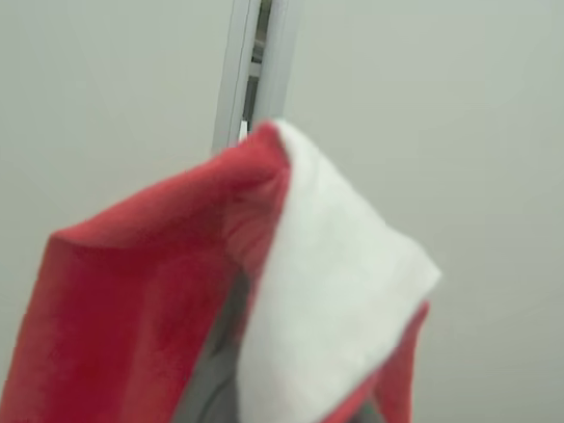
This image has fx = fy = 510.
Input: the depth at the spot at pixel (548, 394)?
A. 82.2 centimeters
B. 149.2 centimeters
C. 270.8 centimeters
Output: A
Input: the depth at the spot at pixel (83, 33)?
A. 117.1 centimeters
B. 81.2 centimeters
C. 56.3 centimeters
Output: C
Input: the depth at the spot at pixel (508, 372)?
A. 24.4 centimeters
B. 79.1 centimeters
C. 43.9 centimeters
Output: B
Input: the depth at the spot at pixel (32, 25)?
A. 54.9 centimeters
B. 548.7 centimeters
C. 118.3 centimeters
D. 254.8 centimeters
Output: A
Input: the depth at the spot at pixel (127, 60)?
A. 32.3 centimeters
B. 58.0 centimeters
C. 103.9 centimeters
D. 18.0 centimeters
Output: B
